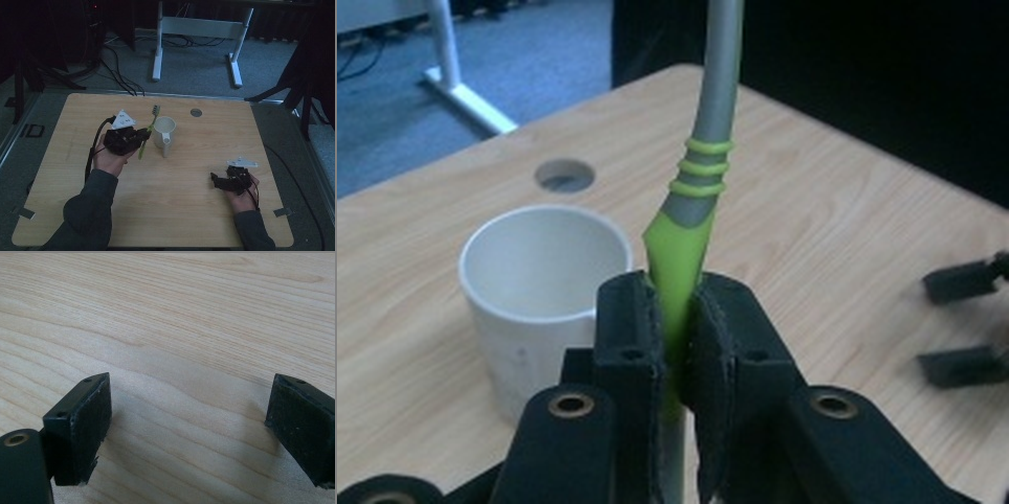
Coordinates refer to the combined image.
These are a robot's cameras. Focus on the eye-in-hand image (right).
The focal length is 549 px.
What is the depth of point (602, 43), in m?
2.056
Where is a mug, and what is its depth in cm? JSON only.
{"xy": [546, 296], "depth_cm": 29.4}
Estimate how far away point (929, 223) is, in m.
0.435
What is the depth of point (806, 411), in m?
0.071
